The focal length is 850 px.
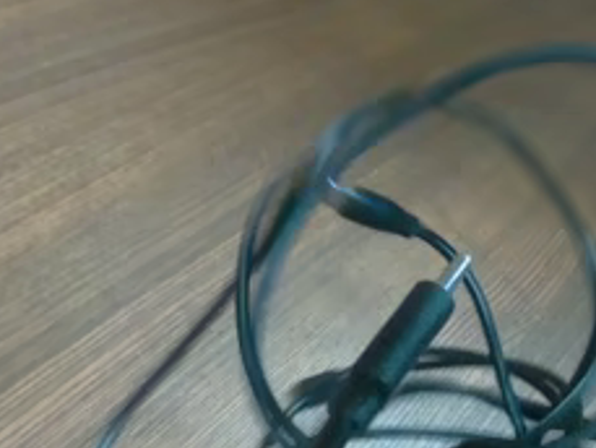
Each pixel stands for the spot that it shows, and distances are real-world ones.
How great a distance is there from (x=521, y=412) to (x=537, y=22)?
415 millimetres

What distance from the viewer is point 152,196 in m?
0.444

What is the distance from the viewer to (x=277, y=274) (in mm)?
441

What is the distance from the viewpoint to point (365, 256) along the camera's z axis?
18.70 inches

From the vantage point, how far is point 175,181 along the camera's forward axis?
18.02 inches

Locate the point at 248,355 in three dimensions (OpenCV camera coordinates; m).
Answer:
(-0.024, 0.063, 0.398)

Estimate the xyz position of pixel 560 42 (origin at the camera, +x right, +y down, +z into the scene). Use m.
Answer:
(0.225, -0.154, 0.736)

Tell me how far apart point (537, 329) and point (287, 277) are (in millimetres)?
156

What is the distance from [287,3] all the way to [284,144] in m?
0.146

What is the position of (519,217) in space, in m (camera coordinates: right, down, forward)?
(0.144, -0.004, 0.552)

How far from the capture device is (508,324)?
483 mm

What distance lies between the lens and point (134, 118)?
477 mm

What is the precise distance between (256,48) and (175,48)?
0.059m

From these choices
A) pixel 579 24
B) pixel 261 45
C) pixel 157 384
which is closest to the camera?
pixel 157 384

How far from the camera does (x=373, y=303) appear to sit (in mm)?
454

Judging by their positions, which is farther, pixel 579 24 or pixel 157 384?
pixel 579 24

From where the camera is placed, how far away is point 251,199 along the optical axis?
470 mm

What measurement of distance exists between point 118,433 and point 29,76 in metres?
0.217

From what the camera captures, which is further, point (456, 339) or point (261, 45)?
point (261, 45)

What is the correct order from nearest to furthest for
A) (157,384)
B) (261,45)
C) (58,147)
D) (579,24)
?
(157,384) < (58,147) < (261,45) < (579,24)

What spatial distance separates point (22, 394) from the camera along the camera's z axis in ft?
1.137

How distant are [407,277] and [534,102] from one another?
0.246 metres
